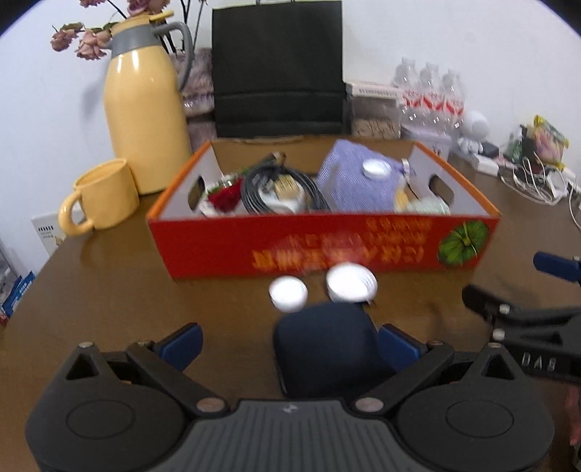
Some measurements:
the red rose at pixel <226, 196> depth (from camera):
29 cm
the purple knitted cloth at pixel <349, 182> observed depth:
29 cm
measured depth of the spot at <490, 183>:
45 cm
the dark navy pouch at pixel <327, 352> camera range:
16 cm
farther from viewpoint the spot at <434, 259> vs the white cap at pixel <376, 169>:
The white cap at pixel <376, 169>
